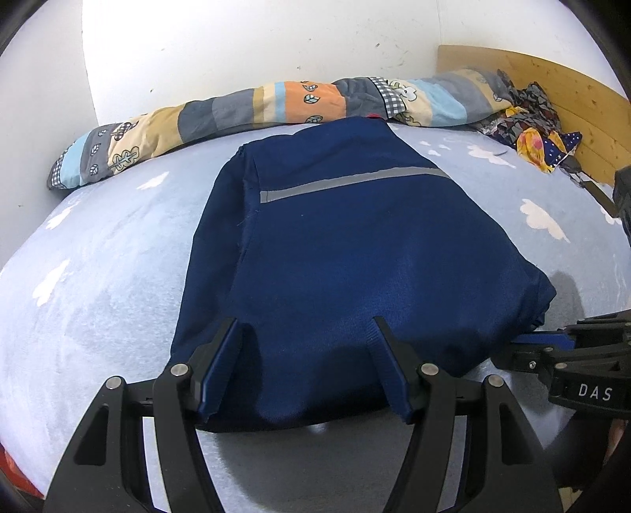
So how far away from us is the surface at x=236, y=307 in this picture?
Answer:
4.9 in
From the camera, how far is the bed at x=98, y=276?
Answer:
7.8 in
Using depth, how far is the bed at x=98, y=276 from the surface at x=199, y=206?
Answer:
6.0 in
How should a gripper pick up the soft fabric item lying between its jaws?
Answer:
Pinch a fold and lift gently
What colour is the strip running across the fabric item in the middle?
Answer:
Grey
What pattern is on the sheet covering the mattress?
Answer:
It has scattered white cloud-like shapes.
